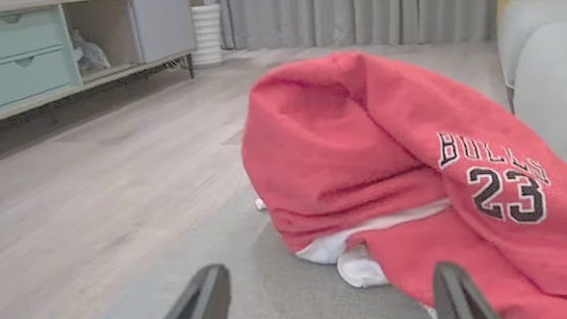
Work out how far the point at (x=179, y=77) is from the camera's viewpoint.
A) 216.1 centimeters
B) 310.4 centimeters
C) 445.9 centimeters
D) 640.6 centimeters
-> B)
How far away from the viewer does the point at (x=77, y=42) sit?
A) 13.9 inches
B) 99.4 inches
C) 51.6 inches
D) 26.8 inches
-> B)
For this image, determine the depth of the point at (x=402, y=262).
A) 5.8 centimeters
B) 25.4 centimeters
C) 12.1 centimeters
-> B)
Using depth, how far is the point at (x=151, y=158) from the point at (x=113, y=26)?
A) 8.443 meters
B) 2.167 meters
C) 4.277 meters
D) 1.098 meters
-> D)
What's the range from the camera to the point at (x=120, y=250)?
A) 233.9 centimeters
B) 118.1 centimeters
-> B)
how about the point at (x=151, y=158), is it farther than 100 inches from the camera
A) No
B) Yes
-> A)
